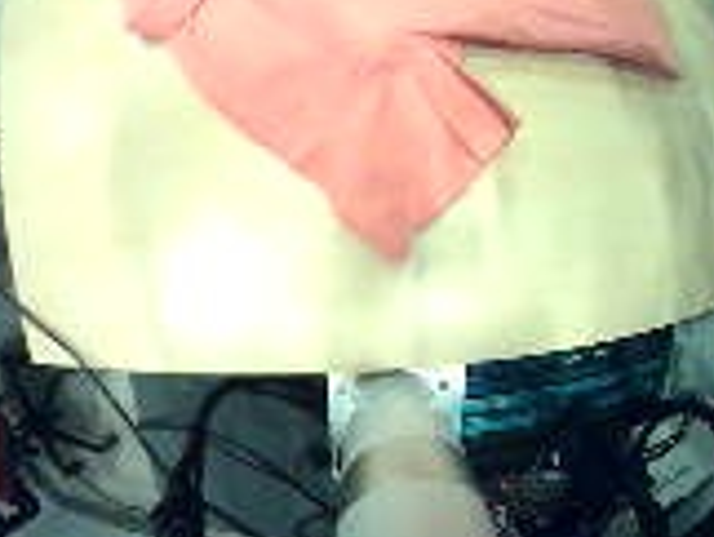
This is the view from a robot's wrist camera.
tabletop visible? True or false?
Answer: True
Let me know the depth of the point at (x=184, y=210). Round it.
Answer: Approximately 26 centimetres.
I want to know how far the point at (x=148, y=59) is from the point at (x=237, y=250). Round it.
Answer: Around 21 centimetres, point to point.
